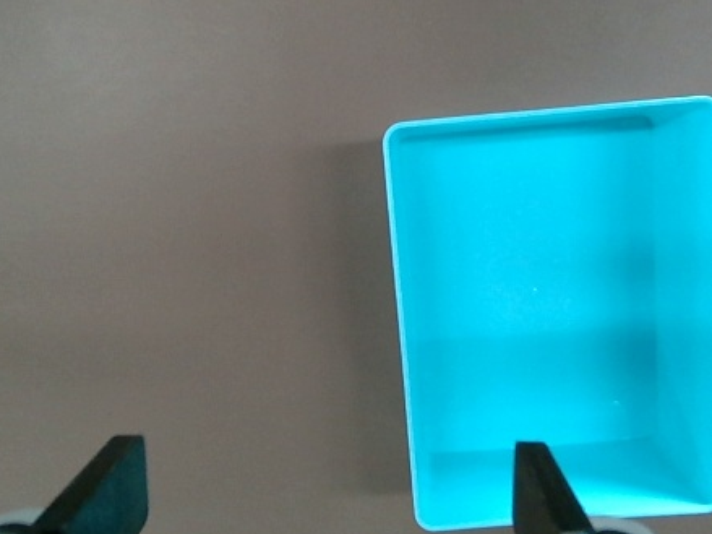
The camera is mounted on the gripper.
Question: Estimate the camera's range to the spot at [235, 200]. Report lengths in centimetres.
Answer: 56.3cm.

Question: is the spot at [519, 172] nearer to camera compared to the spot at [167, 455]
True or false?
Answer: True.

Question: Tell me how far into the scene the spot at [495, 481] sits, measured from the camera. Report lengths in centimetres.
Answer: 56.6cm.

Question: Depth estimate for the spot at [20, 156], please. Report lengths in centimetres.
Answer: 56.7cm.

